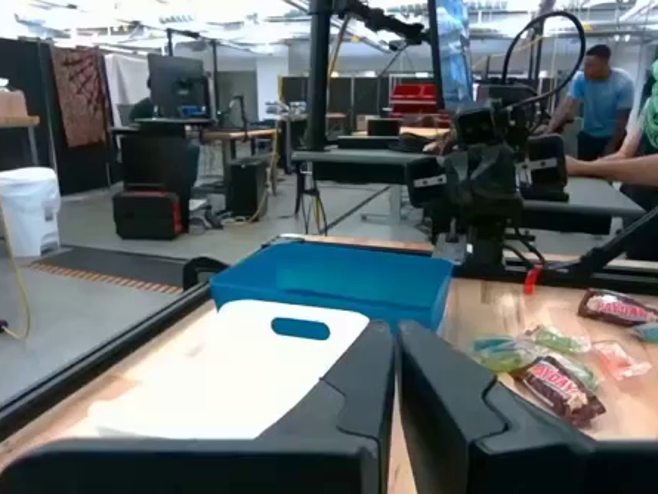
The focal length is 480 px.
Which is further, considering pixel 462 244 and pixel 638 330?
pixel 462 244

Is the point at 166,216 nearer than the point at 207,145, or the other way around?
the point at 166,216

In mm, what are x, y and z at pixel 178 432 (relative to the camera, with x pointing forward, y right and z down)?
(366, -115, 141)

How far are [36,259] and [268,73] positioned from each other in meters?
2.59

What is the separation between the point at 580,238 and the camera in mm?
1044

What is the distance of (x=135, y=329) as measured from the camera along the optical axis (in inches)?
21.40

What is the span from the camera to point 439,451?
0.231 feet

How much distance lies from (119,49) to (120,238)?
76.74 inches

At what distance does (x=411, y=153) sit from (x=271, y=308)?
2.560ft

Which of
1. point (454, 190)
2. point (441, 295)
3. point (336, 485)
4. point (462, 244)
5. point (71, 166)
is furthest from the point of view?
point (71, 166)

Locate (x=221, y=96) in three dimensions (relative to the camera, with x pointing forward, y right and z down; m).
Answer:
(4.779, -1.056, -1.474)

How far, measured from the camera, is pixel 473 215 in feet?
2.35

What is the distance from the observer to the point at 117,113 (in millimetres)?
4539

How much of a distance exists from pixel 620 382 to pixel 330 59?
3.136 feet

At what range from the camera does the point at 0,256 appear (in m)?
3.70

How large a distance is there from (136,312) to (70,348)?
44.6 cm

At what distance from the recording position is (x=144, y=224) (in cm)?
410.4

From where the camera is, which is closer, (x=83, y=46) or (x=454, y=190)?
(x=454, y=190)

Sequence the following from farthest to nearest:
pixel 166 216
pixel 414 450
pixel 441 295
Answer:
pixel 166 216
pixel 441 295
pixel 414 450

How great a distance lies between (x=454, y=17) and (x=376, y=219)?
9.449ft

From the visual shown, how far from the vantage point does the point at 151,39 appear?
188.85 inches

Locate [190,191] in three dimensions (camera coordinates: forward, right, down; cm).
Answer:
(430.8, -122.6, -49.0)

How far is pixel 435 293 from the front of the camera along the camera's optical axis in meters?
0.62
